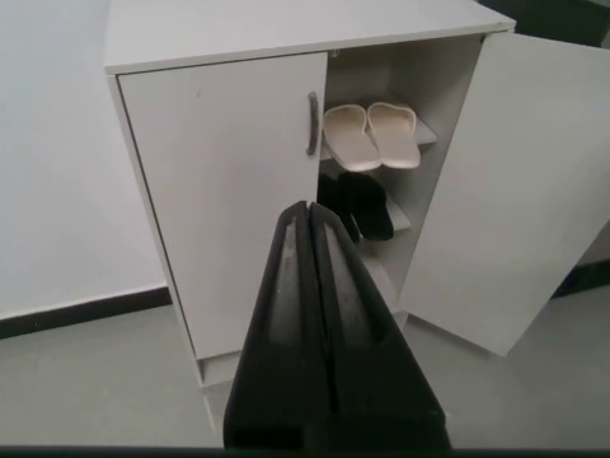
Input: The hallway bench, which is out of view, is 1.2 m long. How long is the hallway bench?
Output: The hallway bench is 1.2 m long.
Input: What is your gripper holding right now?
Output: Nothing
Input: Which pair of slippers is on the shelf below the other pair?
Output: The black pair, below the white pair
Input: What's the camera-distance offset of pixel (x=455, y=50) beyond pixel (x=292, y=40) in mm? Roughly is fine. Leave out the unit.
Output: 164
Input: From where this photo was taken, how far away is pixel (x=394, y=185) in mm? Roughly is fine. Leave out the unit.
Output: 901
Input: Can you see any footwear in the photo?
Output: Yes, there is footwear in view.
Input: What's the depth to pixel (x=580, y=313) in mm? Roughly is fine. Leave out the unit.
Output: 1187
